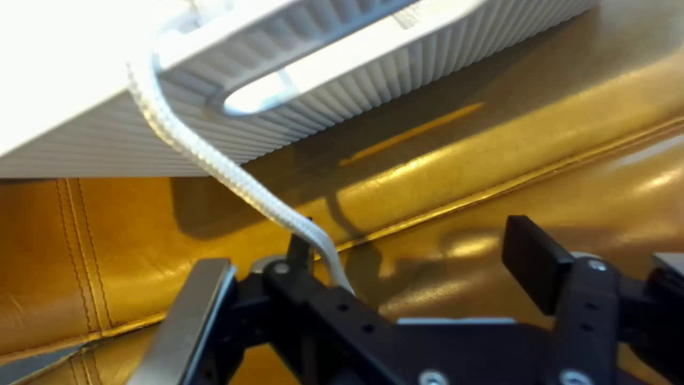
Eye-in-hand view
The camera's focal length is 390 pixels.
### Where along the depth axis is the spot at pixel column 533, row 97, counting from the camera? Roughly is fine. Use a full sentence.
The depth of the spot at pixel column 533, row 97 is 9 in.

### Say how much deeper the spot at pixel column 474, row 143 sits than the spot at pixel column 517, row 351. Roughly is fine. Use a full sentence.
The spot at pixel column 474, row 143 is more remote from the camera than the spot at pixel column 517, row 351 by 6 in.

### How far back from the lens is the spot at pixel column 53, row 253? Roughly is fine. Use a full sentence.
The spot at pixel column 53, row 253 lies at roughly 9 in from the camera.

